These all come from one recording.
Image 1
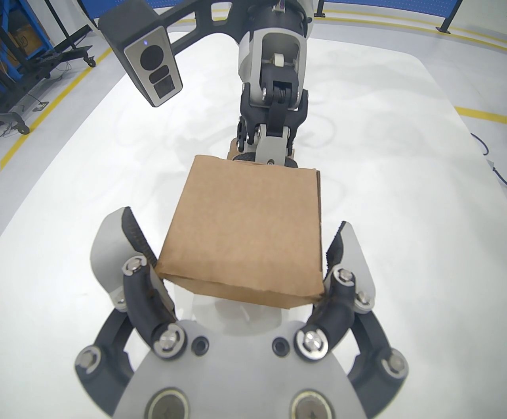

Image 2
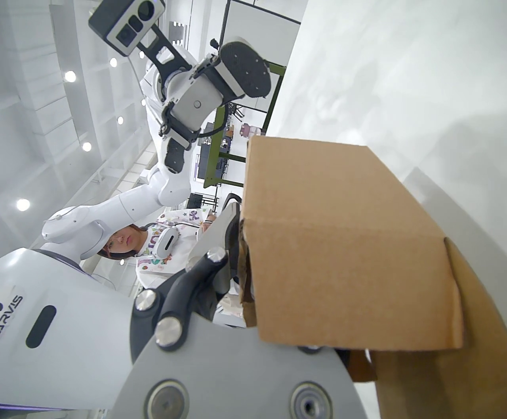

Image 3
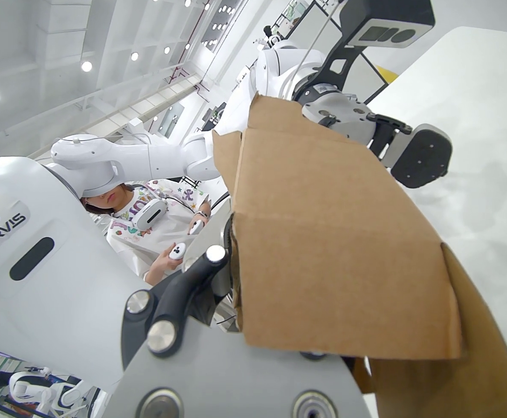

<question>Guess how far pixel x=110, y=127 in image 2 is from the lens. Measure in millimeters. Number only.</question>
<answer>4826</answer>
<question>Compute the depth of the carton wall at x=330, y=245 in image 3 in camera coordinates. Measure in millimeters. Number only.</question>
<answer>69</answer>
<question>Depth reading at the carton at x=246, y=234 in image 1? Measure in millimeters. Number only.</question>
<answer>97</answer>
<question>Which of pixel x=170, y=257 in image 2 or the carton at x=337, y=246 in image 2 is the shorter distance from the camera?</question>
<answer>carton at x=337, y=246 in image 2</answer>
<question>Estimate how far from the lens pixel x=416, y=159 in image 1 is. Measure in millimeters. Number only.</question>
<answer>232</answer>
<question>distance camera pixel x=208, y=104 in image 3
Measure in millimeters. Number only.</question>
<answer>5885</answer>
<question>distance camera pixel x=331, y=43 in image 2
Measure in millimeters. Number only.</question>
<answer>263</answer>
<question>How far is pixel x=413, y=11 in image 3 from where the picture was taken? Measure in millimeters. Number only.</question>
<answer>129</answer>
